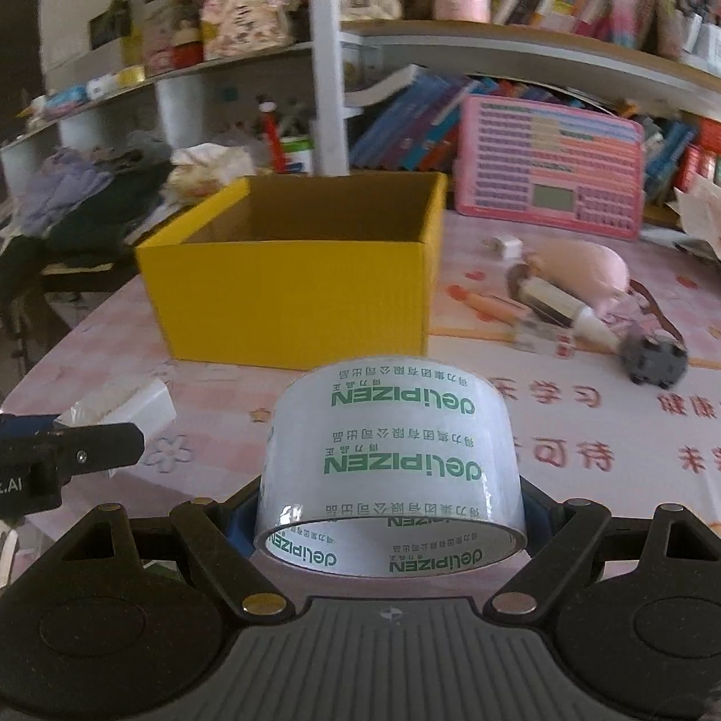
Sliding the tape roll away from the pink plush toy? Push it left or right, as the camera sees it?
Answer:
left
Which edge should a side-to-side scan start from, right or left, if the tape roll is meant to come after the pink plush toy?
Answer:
right
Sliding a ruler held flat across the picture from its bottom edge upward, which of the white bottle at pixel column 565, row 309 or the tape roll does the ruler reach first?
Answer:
the tape roll
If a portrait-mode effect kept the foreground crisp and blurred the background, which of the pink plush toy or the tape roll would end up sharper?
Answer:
the tape roll
